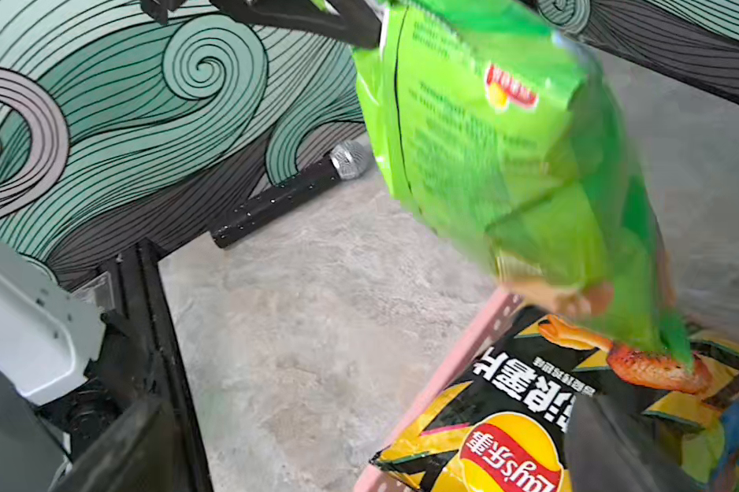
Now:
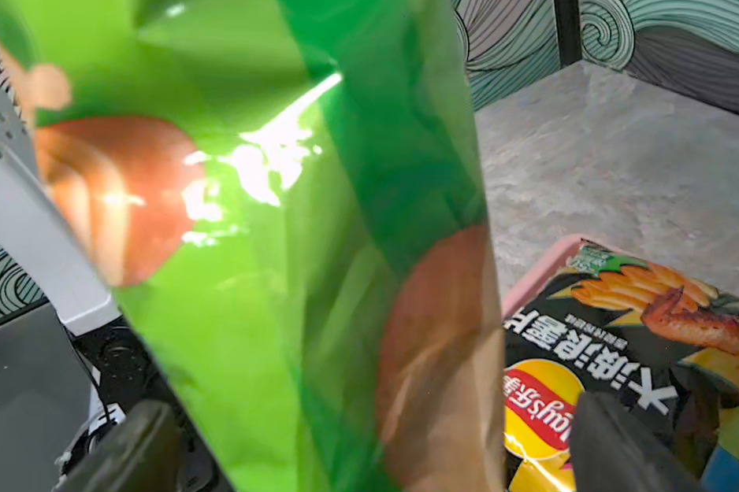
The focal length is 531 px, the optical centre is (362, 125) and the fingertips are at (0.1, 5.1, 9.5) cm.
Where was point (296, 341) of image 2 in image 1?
out of view
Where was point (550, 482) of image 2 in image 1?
out of view
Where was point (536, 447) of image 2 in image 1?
out of view
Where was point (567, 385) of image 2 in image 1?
[538, 442]
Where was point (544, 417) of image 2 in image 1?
[518, 479]
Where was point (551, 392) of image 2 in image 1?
[523, 451]
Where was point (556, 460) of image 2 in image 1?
out of view
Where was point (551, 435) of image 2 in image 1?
out of view
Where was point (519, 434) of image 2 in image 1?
out of view
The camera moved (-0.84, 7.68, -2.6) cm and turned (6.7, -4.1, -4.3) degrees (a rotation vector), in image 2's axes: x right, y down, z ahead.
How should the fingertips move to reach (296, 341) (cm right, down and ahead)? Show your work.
Same point in image 1: out of view, so can't triangulate
Depth ~ 6.7 cm
Right of the camera ~ -0.8 cm
Down from the camera ~ 2.5 cm
Offset = (right, down, depth) - fingertips = (-0.8, 2.5, 6.7) - (0.1, 5.1, 9.5) = (-0.9, -2.6, -2.8) cm
Is that point where the fingertips would close? no
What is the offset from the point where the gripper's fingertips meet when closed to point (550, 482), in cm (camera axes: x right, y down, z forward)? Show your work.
Same point in image 1: out of view, so can't triangulate
Depth ~ 27.8 cm
Right of the camera ~ 9.8 cm
Down from the camera ~ 17.5 cm
Offset = (right, down, depth) - fingertips = (9.8, 17.5, 27.8) - (0.1, 5.1, 9.5) = (9.7, 12.4, 18.3) cm
Is that point where the fingertips would close? no
